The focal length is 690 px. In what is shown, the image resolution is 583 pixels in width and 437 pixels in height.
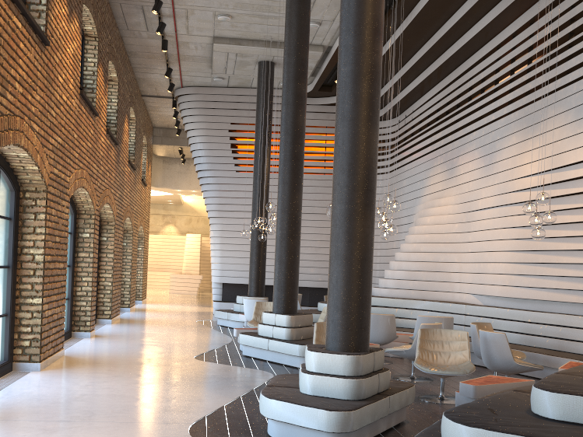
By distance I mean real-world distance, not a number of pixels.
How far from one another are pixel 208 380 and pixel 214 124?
11.6 m

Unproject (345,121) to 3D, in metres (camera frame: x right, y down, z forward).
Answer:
(0.45, -0.80, 5.80)

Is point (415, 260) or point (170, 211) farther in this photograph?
point (170, 211)

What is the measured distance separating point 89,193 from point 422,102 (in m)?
8.03

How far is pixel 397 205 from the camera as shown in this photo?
9722 millimetres

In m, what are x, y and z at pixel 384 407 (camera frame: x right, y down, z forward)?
(0.77, 1.57, 5.60)

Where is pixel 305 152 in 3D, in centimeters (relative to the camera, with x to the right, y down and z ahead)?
(37, -176, 1854)

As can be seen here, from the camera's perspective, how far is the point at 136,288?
22372 mm

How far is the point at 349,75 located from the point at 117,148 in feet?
32.5

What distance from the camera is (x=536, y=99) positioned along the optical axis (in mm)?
10099

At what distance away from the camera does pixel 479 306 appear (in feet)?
36.6

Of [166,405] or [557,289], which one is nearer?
[166,405]

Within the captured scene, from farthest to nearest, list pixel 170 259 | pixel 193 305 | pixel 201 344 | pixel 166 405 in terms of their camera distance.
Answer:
pixel 170 259, pixel 193 305, pixel 201 344, pixel 166 405

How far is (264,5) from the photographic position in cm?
1283

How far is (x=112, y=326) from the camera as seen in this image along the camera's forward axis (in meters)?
14.2

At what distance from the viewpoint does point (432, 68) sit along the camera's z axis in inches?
550

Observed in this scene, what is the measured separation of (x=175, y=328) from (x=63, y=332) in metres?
4.95

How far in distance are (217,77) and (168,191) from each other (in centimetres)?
1515

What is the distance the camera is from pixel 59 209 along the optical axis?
9063 millimetres

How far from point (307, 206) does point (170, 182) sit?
13.9m

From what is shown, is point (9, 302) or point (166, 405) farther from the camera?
point (9, 302)

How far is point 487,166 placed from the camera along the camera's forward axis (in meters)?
11.6

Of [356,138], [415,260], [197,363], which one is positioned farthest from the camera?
[415,260]
